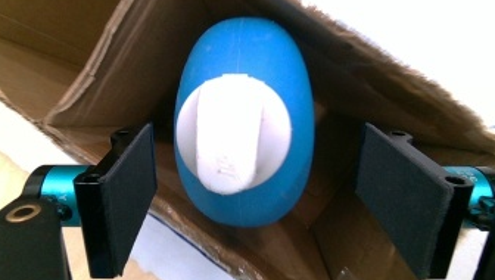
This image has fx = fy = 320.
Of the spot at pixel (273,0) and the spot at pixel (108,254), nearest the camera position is the spot at pixel (108,254).
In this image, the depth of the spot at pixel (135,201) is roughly 9 cm.
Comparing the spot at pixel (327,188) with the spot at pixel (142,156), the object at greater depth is the spot at pixel (327,188).
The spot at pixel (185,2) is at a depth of 15 cm.
